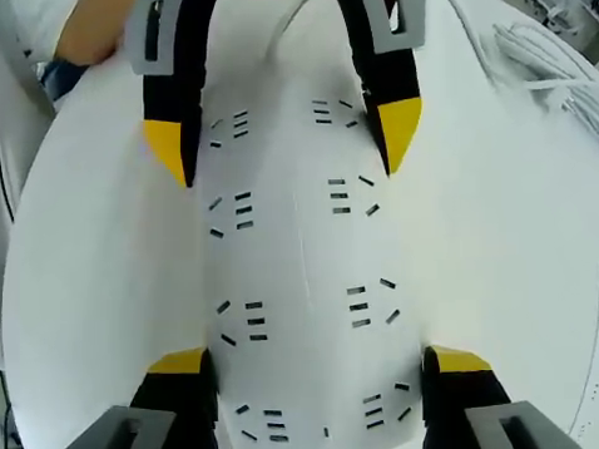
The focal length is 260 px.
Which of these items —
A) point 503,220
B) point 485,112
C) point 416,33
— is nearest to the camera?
point 416,33

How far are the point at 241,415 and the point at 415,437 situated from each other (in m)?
0.08

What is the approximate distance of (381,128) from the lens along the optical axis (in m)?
0.11

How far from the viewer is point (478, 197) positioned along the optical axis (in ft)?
0.43

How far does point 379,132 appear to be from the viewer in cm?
11.4

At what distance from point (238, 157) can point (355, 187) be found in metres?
0.06

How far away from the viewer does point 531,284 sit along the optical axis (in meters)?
0.12

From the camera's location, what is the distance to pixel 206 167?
0.12 meters

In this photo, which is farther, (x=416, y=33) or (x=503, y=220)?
(x=503, y=220)

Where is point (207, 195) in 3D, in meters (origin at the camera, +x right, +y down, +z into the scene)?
(-0.043, -0.014, 0.118)

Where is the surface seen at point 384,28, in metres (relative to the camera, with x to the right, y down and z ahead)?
(0.029, -0.074, 0.075)

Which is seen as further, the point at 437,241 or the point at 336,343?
the point at 437,241

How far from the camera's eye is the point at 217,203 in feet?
0.38

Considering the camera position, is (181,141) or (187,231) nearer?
(181,141)

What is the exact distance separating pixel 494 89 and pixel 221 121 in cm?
21.3

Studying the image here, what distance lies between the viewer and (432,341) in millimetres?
114

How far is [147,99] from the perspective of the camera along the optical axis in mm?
96

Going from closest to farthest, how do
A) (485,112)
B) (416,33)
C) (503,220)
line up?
1. (416,33)
2. (503,220)
3. (485,112)

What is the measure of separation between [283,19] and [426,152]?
17.6 centimetres

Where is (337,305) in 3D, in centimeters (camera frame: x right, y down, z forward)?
(1.4, 3.0, 9.5)

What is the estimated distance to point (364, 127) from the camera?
0.12 m

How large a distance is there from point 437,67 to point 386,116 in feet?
0.40

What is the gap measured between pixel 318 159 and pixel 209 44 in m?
0.17
